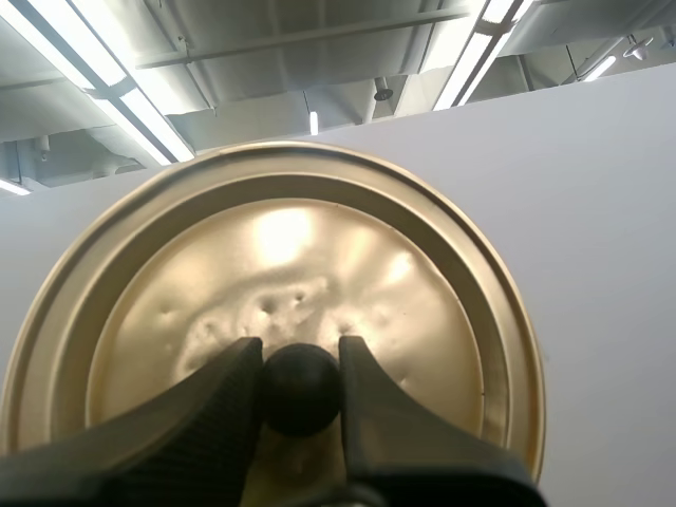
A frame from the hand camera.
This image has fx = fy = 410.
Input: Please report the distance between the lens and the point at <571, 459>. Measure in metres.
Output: Looks like 0.30 m.
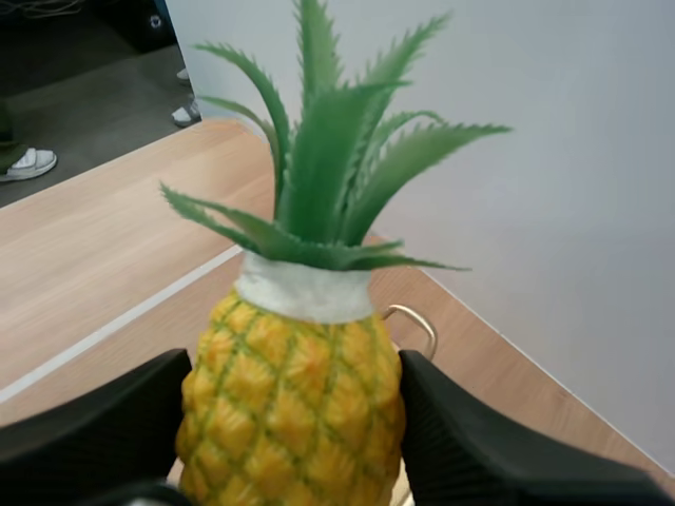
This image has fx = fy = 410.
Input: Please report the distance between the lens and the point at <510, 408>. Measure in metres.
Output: Looks like 0.37 m.
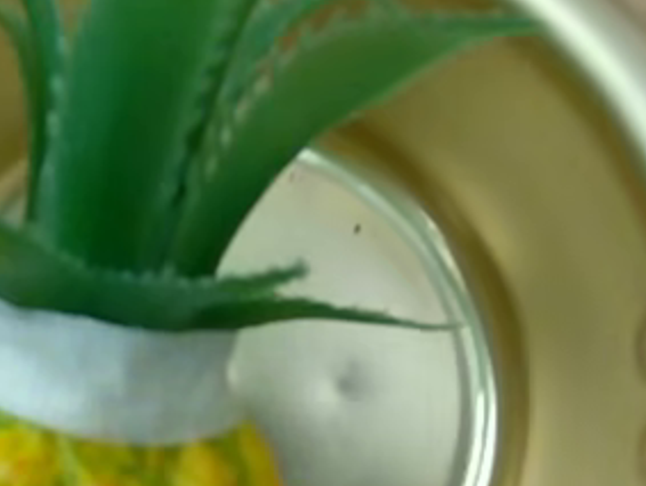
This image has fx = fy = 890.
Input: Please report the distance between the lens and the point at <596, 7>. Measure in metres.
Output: Looks like 0.13 m.
